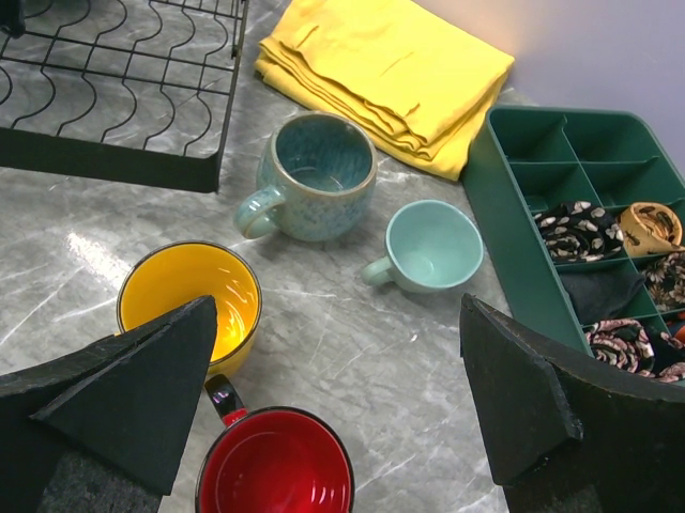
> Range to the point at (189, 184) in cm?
About 39.4 cm
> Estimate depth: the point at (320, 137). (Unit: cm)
About 39.5 cm
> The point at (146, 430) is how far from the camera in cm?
About 10.0 cm
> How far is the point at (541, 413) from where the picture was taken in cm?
About 8.4 cm
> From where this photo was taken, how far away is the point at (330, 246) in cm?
About 41.4 cm
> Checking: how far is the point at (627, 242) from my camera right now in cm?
About 44.1 cm
